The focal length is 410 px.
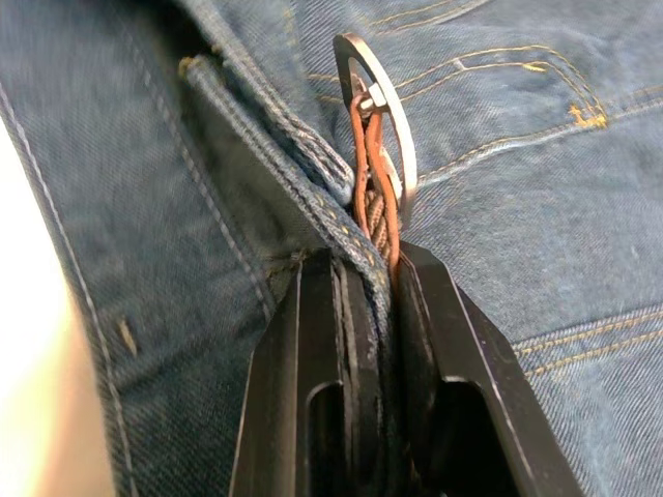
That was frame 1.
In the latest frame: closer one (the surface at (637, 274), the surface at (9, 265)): The surface at (9, 265).
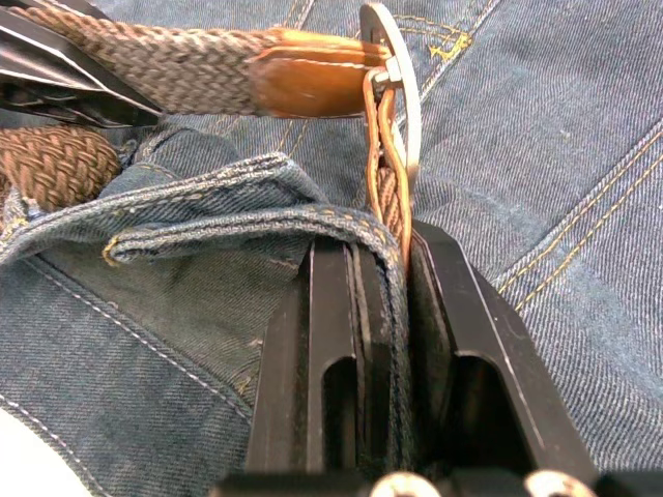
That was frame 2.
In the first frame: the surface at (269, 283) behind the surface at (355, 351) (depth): 32mm.
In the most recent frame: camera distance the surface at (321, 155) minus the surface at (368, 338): 85mm.
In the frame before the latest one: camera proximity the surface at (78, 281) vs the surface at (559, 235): The surface at (78, 281).
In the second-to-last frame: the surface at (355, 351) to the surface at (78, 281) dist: 70mm.
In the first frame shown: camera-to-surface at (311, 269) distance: 73mm.
